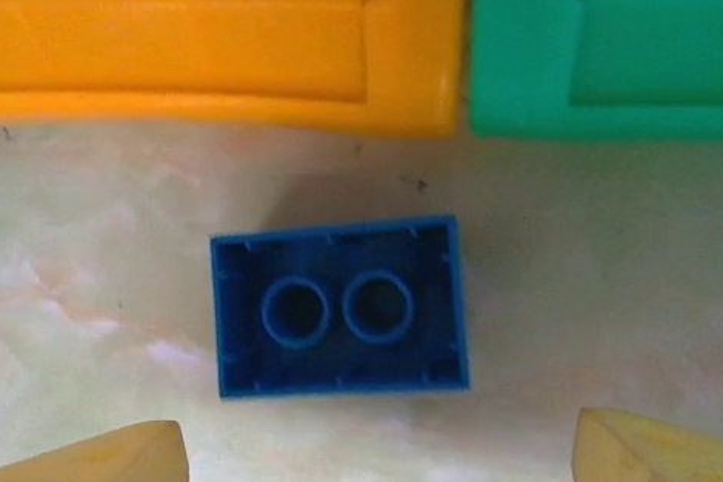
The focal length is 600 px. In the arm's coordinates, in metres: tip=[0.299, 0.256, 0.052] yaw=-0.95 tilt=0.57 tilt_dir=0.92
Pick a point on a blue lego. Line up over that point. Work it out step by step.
Blue lego: at (329, 308)
Where the gripper would land: (411, 393)
Gap right in the picture ≈ -0.012 m
Gap up in the picture ≈ 0.020 m
Picture right, in the arm's axes = (cos(yaw), sin(yaw)) = (cos(-0.95), sin(-0.95)) = (0.582, -0.813)
Picture up, in the arm's axes = (-sin(yaw), cos(yaw)) = (0.813, 0.582)
Move = gap right × picture right + gap up × picture up = -0.012 × (0.582, -0.813) + 0.020 × (0.813, 0.582) = (0.009, 0.021) m
New position = tip + move = (0.299, 0.256) + (0.009, 0.021) = (0.308, 0.277) m
Distance to move = √(0.009² + 0.021²) = 0.023 m
Lined up before moving (within 0.02 m)? 0.023 ≥ 0.02, so no
